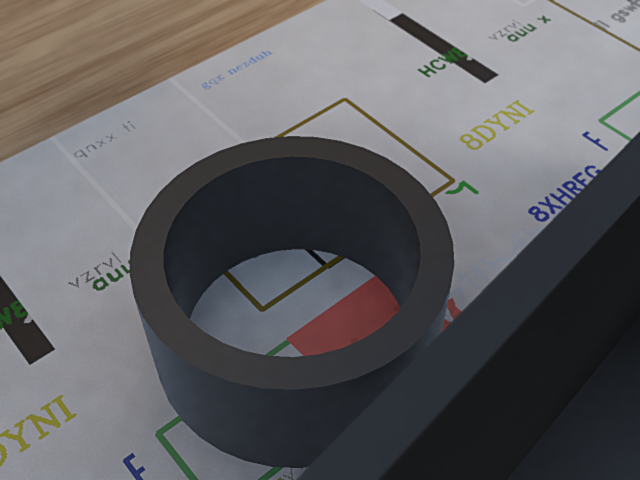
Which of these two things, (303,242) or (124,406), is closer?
(124,406)

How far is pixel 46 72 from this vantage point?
0.32 meters

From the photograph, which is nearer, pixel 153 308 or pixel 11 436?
pixel 153 308

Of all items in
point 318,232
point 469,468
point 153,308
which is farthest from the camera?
point 318,232

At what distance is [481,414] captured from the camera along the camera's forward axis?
152mm

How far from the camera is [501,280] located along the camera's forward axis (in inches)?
5.56

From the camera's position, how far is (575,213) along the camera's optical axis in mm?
151

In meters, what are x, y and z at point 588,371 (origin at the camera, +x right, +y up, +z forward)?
(0.083, -0.041, 0.250)

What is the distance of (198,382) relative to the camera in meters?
0.22

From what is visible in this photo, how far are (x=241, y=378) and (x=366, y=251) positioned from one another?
3.56 inches

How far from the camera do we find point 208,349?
21.7cm

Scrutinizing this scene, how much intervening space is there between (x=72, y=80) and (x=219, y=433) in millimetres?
168

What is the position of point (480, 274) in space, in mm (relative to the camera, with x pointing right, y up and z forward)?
(58, -13, 293)

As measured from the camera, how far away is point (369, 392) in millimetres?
221

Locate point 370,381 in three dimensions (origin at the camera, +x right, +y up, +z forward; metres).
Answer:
(0.014, -0.038, 0.216)

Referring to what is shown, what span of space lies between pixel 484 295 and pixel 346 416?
9.8 centimetres

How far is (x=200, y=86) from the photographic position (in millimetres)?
361

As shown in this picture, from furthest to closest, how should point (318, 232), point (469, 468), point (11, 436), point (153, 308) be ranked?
point (318, 232) → point (11, 436) → point (153, 308) → point (469, 468)

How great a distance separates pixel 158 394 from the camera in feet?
0.86

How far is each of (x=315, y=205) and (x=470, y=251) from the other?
6.3 centimetres

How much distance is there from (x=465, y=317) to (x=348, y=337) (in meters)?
0.14

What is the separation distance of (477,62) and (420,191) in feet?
0.46

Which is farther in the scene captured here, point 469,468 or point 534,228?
point 534,228
